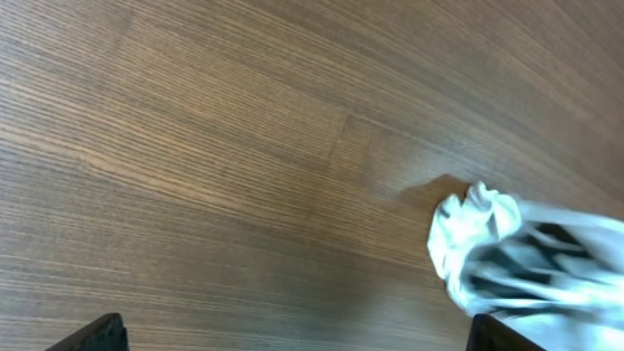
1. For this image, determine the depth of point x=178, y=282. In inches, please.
about 11.2in
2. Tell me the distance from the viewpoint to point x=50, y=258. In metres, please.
about 0.247m
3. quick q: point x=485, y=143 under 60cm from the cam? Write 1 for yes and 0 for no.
1
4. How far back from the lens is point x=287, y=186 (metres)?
about 0.313m
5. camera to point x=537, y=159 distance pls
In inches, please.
about 17.3in
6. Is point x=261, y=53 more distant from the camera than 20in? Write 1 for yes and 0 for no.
0
